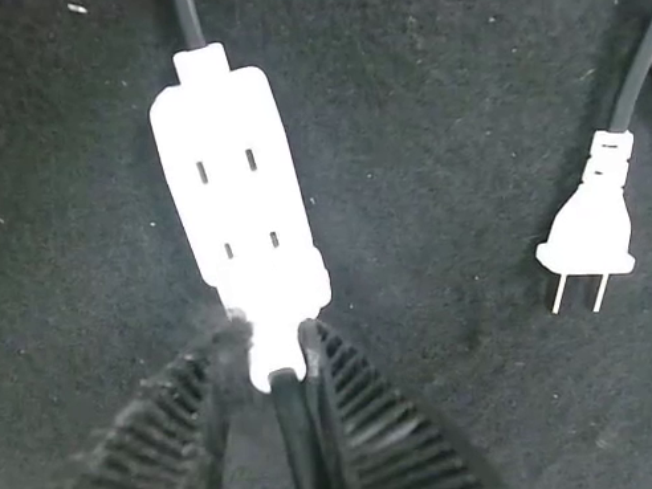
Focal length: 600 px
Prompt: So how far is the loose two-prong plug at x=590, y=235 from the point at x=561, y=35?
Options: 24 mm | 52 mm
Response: 52 mm

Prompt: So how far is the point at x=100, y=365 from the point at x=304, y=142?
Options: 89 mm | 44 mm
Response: 89 mm

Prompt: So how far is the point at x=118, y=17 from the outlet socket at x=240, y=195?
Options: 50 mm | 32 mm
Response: 50 mm

